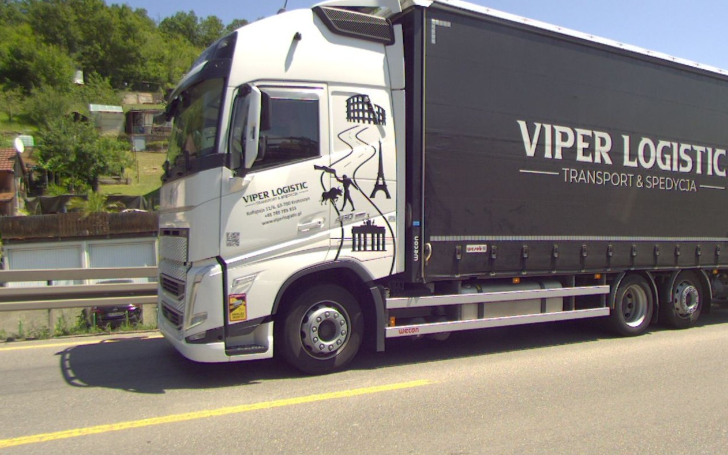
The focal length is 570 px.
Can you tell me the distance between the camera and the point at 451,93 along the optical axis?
21.9 feet

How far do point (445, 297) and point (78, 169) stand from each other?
39.6 meters

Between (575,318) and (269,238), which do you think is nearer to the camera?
(269,238)

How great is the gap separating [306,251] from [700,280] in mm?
6940

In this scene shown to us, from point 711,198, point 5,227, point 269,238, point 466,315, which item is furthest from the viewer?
point 5,227

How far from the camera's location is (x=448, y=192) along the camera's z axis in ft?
21.6

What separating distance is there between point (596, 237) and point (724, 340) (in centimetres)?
210

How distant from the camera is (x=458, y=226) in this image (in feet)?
21.9

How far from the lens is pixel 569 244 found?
7411mm

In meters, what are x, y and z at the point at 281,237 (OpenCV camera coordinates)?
(-0.84, 0.10, 5.85)

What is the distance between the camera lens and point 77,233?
2503 centimetres

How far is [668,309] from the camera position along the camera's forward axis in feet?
28.6

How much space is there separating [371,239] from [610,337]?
3881mm

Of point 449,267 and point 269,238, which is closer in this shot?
point 269,238

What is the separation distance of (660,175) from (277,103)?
18.9 ft

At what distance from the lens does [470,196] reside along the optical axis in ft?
21.9

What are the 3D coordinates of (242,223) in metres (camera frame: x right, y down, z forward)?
(-1.46, -0.05, 6.89)

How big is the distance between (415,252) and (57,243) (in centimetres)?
2313

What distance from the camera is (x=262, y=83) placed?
6987 millimetres

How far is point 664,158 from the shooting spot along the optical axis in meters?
8.49

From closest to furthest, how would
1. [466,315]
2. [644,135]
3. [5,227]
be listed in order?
[466,315] < [644,135] < [5,227]

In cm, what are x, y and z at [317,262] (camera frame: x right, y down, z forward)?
(-48, 35, 594)

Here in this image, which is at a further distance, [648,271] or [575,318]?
[575,318]
